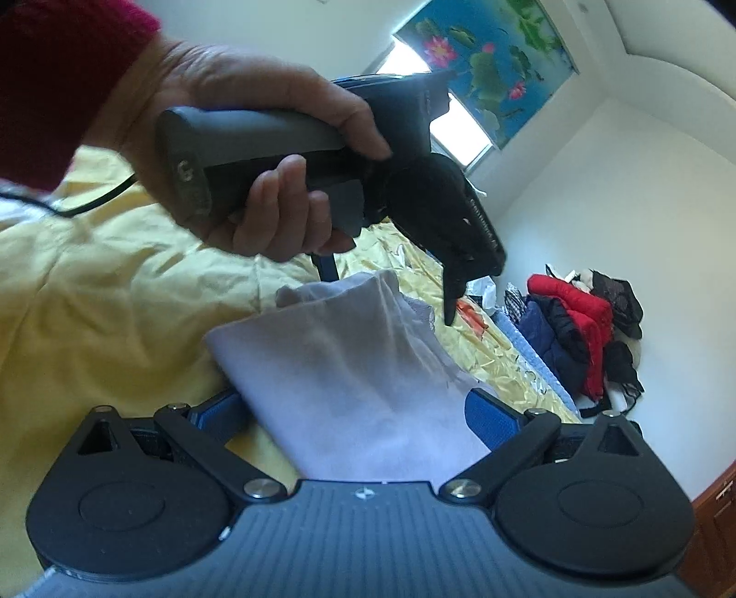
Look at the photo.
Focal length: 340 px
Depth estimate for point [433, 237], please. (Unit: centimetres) 20.8 cm
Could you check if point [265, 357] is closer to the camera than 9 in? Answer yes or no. yes
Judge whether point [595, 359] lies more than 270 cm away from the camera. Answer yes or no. no
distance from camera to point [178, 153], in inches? 3.8 in
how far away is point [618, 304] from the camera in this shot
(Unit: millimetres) 1390 mm
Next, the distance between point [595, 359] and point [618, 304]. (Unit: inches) 13.0 in
